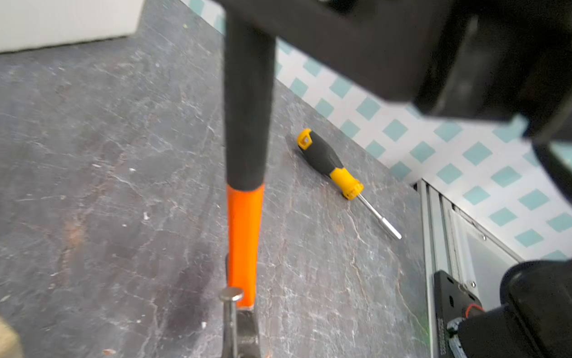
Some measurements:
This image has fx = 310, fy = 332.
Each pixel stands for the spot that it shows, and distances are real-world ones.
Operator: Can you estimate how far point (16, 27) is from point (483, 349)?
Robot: approx. 52.0 centimetres
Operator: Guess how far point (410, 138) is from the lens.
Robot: approx. 59.5 centimetres
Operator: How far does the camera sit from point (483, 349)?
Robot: approx. 33.3 centimetres
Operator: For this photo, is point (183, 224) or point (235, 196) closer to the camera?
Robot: point (235, 196)
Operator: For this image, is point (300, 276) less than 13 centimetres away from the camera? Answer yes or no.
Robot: no
